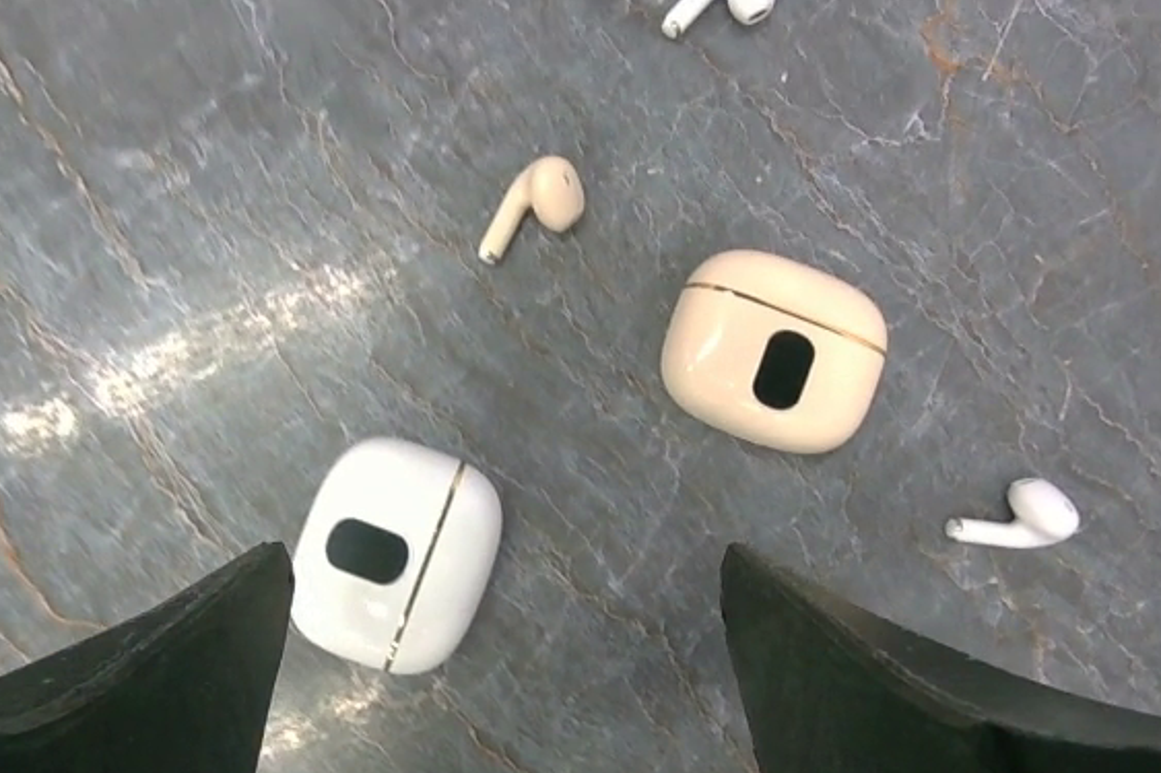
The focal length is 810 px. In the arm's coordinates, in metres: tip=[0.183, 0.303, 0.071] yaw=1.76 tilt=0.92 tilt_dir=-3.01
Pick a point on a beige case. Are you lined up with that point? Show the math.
Beige case: pixel (774, 351)
Going straight down, the gripper lands at: (494, 552)
Gap right in the image ≈ 0.066 m
Gap up in the image ≈ 0.047 m
Image right, in the arm's axes = (cos(yaw), sin(yaw)) = (cos(1.76), sin(1.76)) = (-0.188, 0.982)
Image up, in the arm's axes = (-sin(yaw), cos(yaw)) = (-0.982, -0.188)
Move = gap right * image right + gap up * image up = 0.066 * (-0.188, 0.982) + 0.047 * (-0.982, -0.188) = (-0.059, 0.056) m
Target = tip + move = (0.183, 0.303) + (-0.059, 0.056) = (0.124, 0.359) m
Distance to move = sqrt((-0.059)^2 + 0.056^2) = 0.081 m
Lined up (within 0.02 m)? 0.081 >= 0.02, so no
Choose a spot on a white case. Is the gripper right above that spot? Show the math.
White case: pixel (396, 553)
Going straight down, the gripper lands at: (494, 552)
Gap right in the image ≈ -0.022 m
Gap up in the image ≈ 0.000 m
Image right, in the arm's axes = (cos(yaw), sin(yaw)) = (cos(1.76), sin(1.76)) = (-0.188, 0.982)
Image up, in the arm's axes = (-sin(yaw), cos(yaw)) = (-0.982, -0.188)
Move = gap right * image right + gap up * image up = -0.022 * (-0.188, 0.982) + 0.000 * (-0.982, -0.188) = (0.004, -0.022) m
Target = tip + move = (0.183, 0.303) + (0.004, -0.022) = (0.187, 0.281) m
Distance to move = sqrt(0.004^2 + (-0.022)^2) = 0.022 m
Lined up (within 0.02 m)? 0.022 >= 0.02, so no
